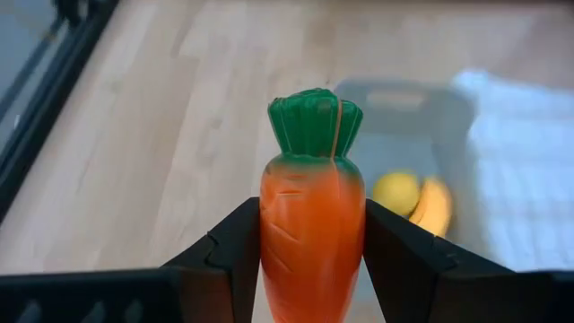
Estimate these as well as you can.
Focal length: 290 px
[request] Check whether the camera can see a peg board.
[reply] no
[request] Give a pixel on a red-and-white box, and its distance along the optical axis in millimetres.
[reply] not in this picture
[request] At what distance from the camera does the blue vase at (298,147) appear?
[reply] not visible
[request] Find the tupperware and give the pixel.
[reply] (448,117)
